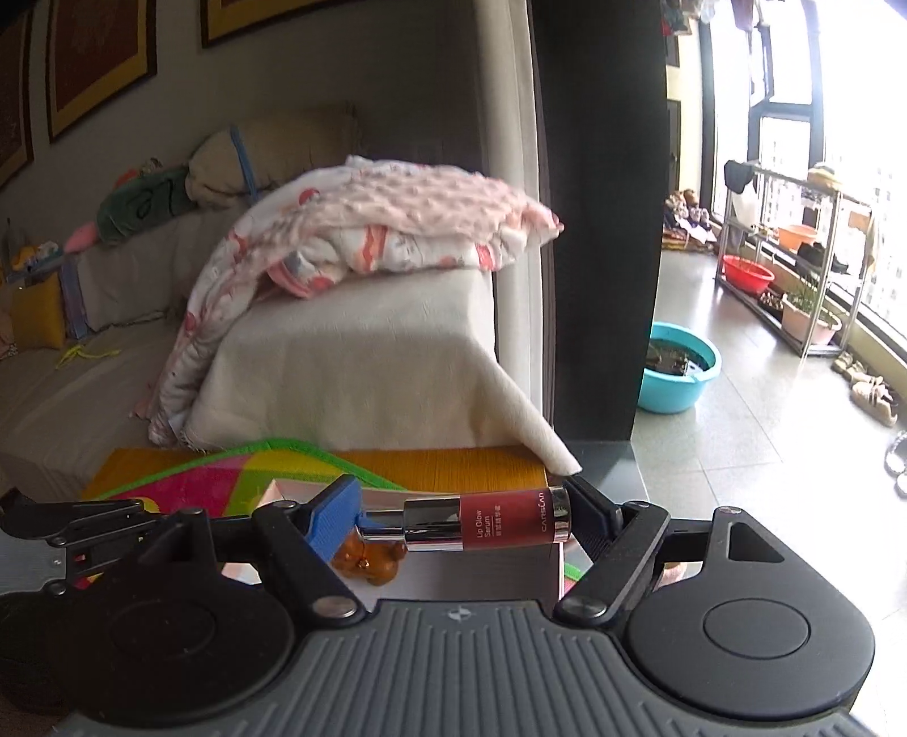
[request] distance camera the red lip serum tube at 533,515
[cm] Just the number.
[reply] 12
